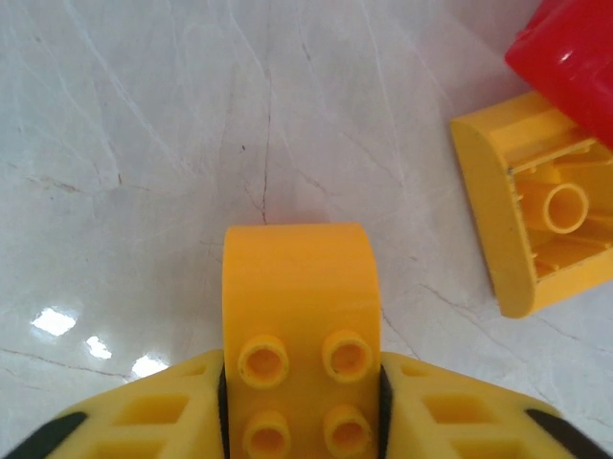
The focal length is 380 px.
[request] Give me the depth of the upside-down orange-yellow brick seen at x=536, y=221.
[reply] Its depth is about 3.9 inches.
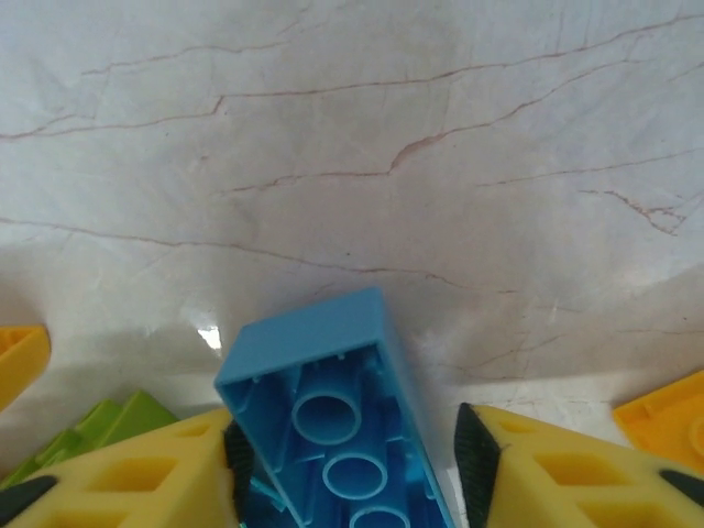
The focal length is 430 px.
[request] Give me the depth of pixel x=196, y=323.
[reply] Its depth is about 3.9 inches.
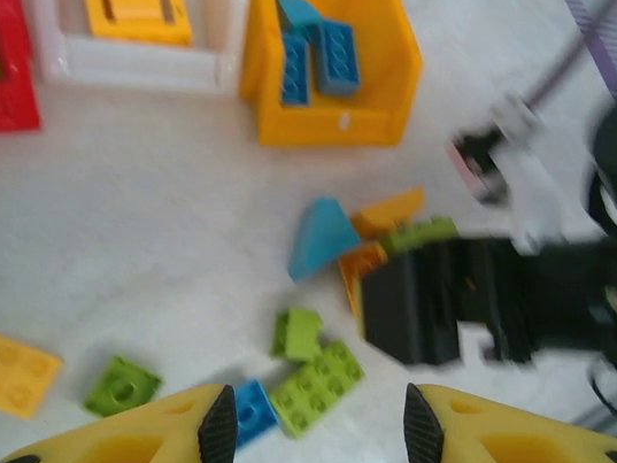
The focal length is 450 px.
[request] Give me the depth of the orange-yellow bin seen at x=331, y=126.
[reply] Its depth is about 13.2 inches.
